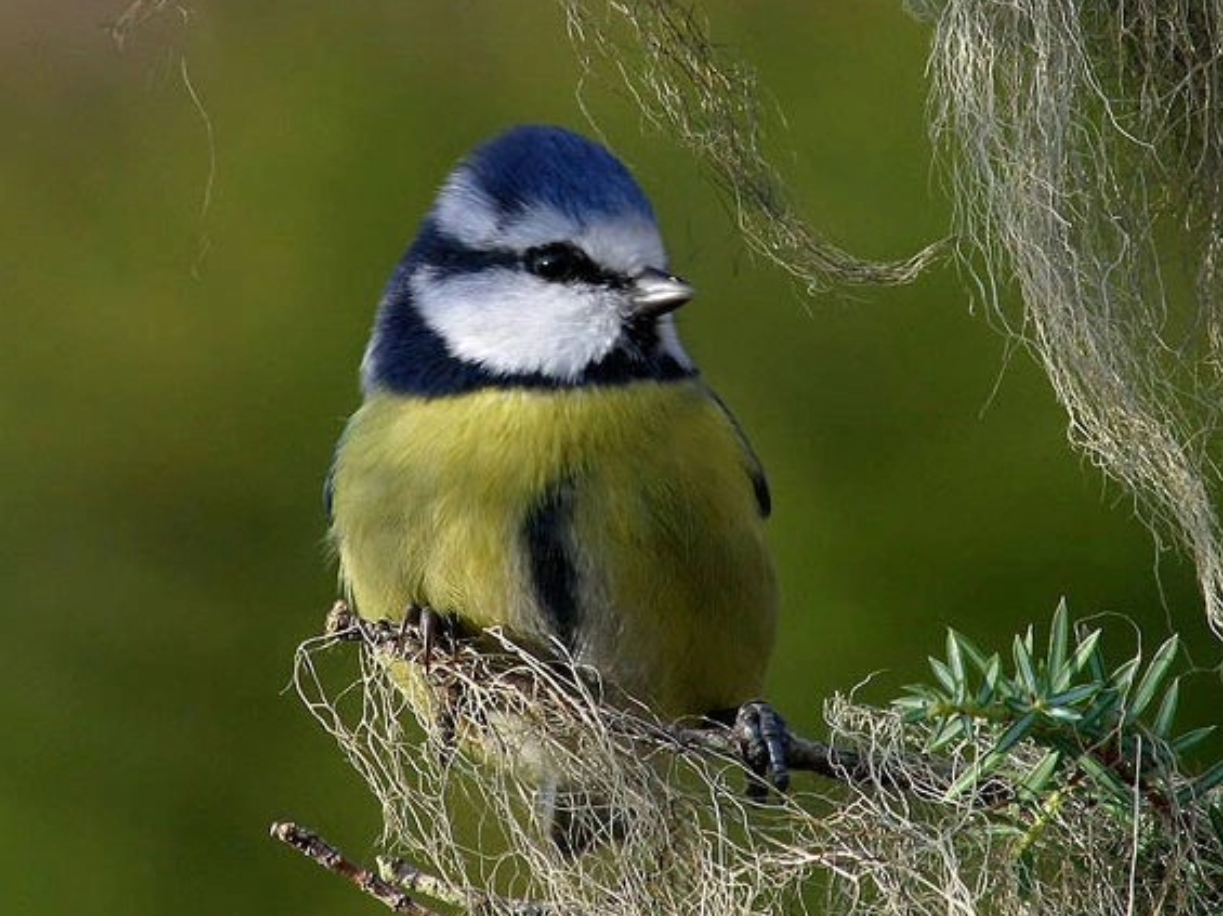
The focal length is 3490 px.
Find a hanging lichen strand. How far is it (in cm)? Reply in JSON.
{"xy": [1118, 61], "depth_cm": 38.0}
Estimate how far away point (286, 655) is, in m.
0.473
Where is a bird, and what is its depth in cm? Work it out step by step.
Pixel: (559, 449)
Opposite edges: (449, 176), (754, 787)
Span in the image = √((754 − 449)² + (787 − 176)²) = 683 px
Real span ≈ 8.5 cm
Depth = focal length × real span / span in the image = 3490 × 8.5 / 683 = 43.4 cm
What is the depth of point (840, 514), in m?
0.480
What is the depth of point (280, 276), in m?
0.486
